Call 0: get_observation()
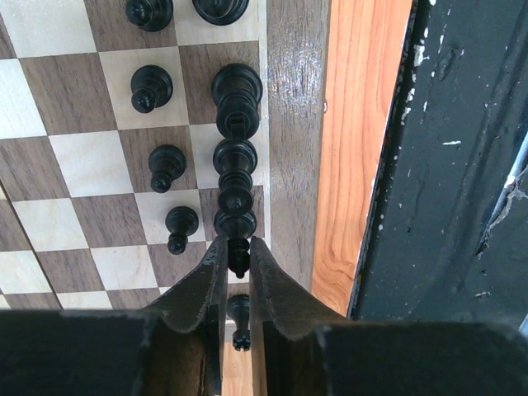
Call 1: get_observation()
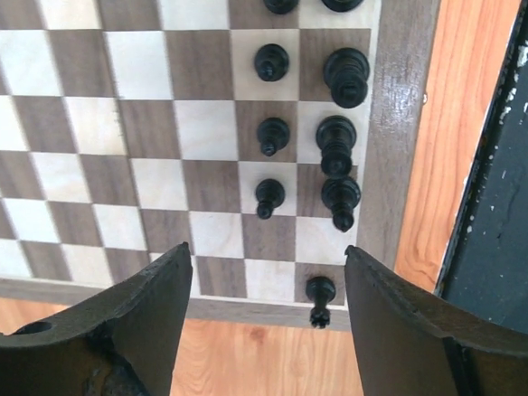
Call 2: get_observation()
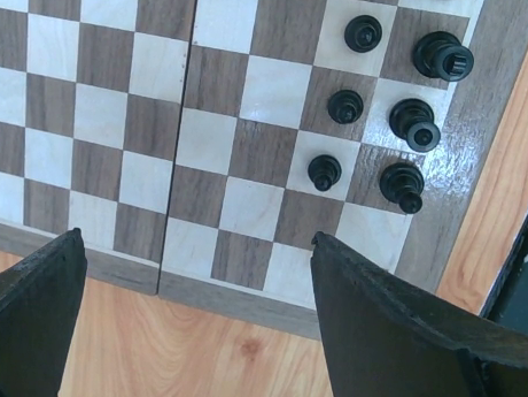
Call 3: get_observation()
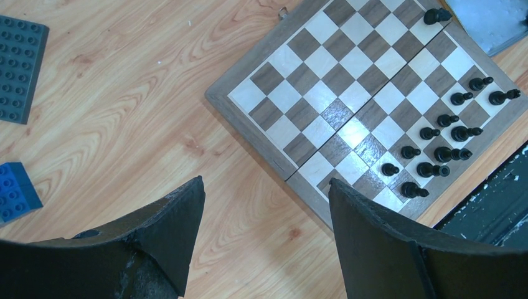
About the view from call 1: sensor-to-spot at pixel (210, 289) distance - 24.4 centimeters.
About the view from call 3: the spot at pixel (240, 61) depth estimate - 32.4 centimeters.
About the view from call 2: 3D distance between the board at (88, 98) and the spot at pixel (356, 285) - 19.2 centimeters.
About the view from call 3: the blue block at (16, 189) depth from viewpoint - 31.7 centimeters.
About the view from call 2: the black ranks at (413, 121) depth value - 20.5 centimeters.
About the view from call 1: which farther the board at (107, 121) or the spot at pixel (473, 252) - The spot at pixel (473, 252).
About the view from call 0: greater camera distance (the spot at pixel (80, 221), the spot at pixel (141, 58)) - The spot at pixel (80, 221).
